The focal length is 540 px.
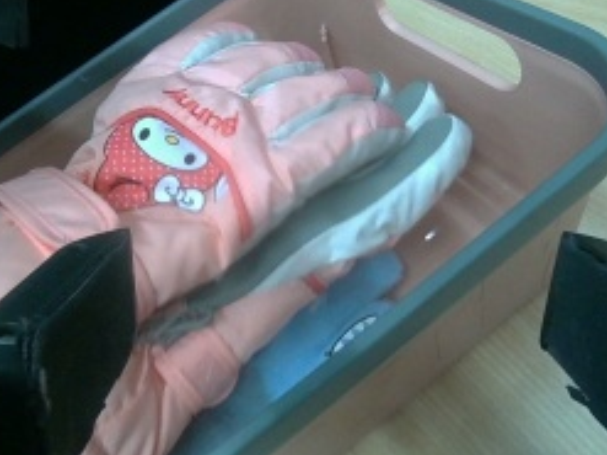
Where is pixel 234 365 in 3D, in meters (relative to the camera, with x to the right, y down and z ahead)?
(-0.023, 0.046, 0.177)

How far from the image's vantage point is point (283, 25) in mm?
285

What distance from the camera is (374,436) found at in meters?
0.204

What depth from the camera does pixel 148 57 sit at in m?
0.217

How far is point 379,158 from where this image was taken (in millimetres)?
195

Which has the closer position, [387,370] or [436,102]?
[387,370]

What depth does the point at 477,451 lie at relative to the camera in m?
0.192

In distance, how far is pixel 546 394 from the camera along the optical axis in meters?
0.196

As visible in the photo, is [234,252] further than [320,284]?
No

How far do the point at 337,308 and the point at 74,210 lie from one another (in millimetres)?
107

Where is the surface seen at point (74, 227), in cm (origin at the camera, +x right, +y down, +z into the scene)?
(-6.9, 0.0, 15.9)

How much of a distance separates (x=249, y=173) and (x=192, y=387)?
71 millimetres

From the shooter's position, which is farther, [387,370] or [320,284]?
[320,284]

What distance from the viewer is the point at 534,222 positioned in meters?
0.143

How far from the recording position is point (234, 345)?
176 millimetres

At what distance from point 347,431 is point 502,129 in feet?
0.452

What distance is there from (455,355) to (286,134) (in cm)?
10.4

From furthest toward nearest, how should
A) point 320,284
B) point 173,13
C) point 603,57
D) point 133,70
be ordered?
point 173,13 > point 133,70 > point 320,284 > point 603,57

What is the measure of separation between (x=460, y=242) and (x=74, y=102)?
0.191 meters

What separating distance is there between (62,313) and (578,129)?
176 millimetres

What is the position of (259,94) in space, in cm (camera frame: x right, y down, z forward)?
(-1.6, -4.9, 19.6)

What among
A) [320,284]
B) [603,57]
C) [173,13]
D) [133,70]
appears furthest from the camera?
[173,13]

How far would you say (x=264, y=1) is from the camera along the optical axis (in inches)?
10.71
